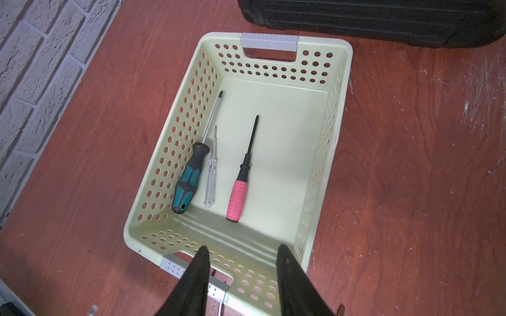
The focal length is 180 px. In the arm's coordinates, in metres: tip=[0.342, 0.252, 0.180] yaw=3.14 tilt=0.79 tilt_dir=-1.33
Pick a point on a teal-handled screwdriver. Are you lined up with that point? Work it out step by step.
Teal-handled screwdriver: at (187, 183)
Going straight down, the gripper lands at: (275, 231)
Offset right in the picture ≈ -0.128 m
Offset up in the picture ≈ 0.063 m
Picture right, in the arm's axes = (cos(yaw), sin(yaw)) = (cos(3.14), sin(3.14)) = (-1.000, 0.002)
Picture up, in the arm's axes = (-sin(yaw), cos(yaw)) = (-0.002, -1.000)
Move = offset right × picture right + offset up × picture up = -0.128 × (-1.000, 0.002) + 0.063 × (-0.002, -1.000) = (0.128, -0.063) m
New position = tip + move = (0.342, 0.252) + (0.128, -0.063) = (0.470, 0.189) m
Distance to move = √(0.128² + (-0.063)²) = 0.143 m
Lined up (within 0.02 m)? 0.143 ≥ 0.02, so no
